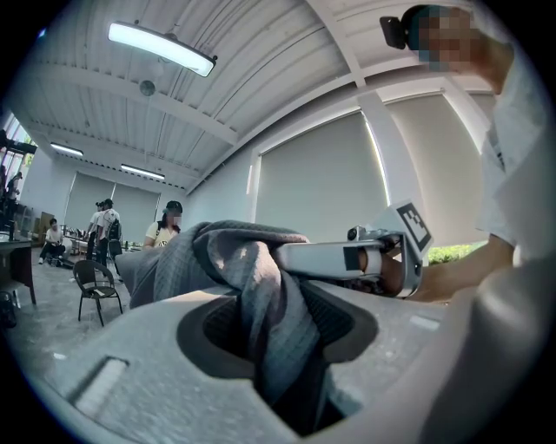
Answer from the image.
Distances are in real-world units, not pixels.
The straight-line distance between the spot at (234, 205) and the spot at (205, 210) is 1.35 m.
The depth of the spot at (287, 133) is 1.59 m.
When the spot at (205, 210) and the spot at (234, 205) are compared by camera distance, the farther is the spot at (205, 210).
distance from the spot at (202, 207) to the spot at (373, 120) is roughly 3.53 m
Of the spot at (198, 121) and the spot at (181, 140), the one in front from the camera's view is the spot at (198, 121).
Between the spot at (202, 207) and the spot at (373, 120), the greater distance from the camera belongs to the spot at (202, 207).
